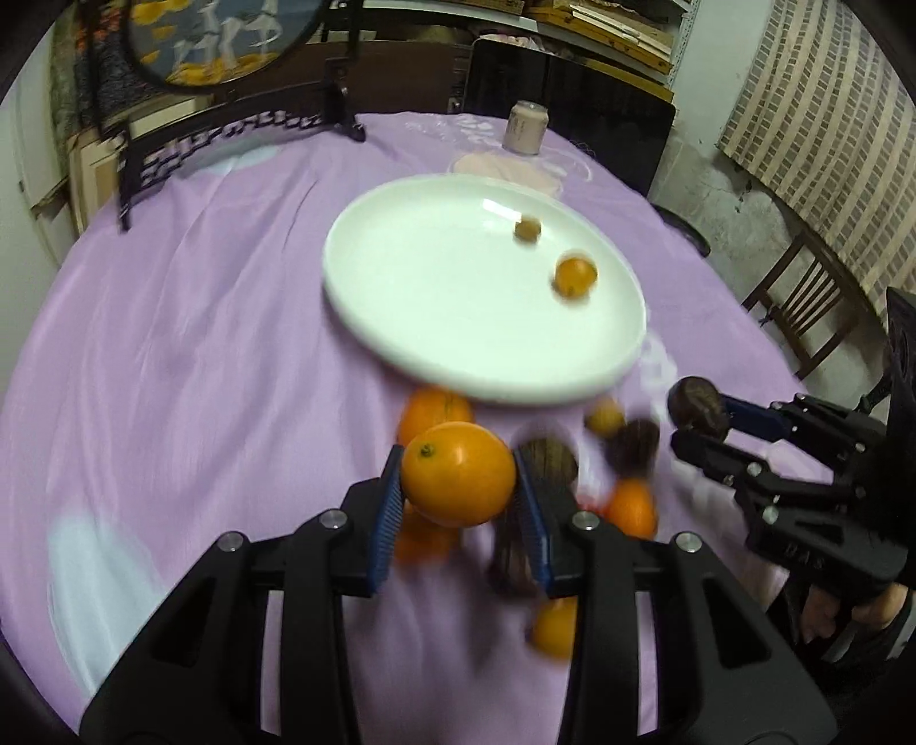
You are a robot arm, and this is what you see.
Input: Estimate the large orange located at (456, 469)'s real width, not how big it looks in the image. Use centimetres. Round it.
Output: It measures about 3 centimetres.
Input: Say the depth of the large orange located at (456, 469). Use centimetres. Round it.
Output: Around 10 centimetres.
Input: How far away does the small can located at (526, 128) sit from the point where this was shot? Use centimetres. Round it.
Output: It's 47 centimetres away.
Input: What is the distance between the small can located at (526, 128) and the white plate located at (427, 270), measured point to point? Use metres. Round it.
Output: 0.39 metres
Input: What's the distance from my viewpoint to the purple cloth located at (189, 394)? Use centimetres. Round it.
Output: Roughly 17 centimetres.
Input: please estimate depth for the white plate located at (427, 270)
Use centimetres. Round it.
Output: Its depth is about 27 centimetres.
